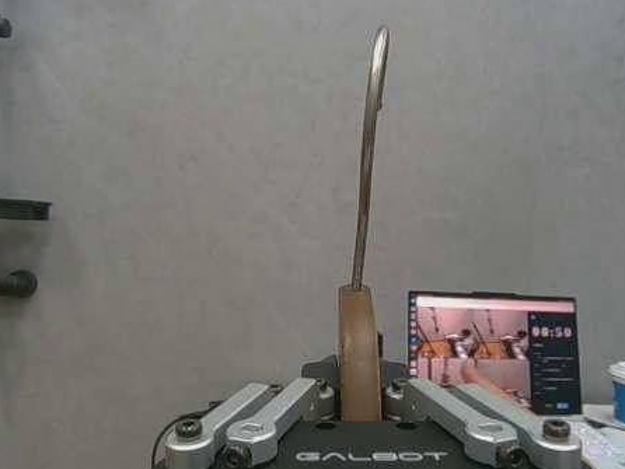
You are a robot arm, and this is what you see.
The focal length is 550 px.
(1) Please report the distance between the lens and pixel column 400, row 171. Tell me briefly.
Solution: Estimated at 1.20 m.
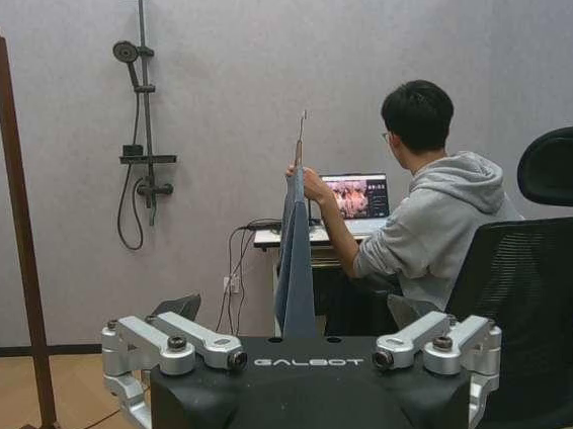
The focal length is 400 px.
(2) Please report the distance between the lens and the garment seen at column 297, row 259. Tell me briefly.
Solution: Estimated at 0.93 m.
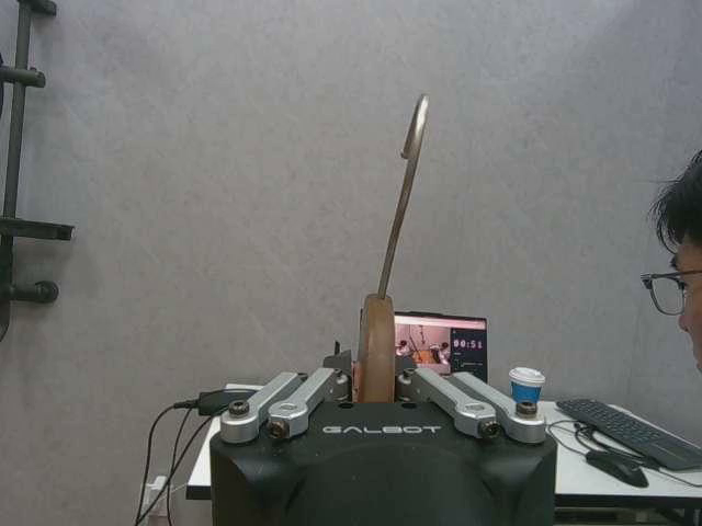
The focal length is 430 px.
(3) Please report the distance between the lens and pixel column 75, row 430. Tell me briefly.
Solution: Estimated at 1.15 m.
